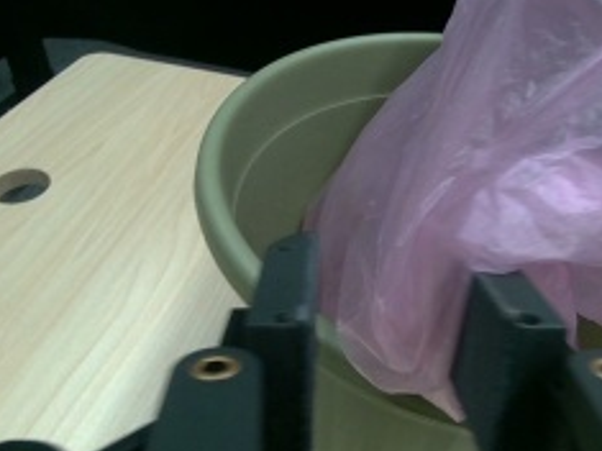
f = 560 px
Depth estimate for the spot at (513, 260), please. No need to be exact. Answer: 0.08 m
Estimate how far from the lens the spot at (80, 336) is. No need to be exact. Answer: 0.38 m
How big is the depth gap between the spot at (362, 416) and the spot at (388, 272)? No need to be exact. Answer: 0.08 m
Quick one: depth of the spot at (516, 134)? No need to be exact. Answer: 0.09 m
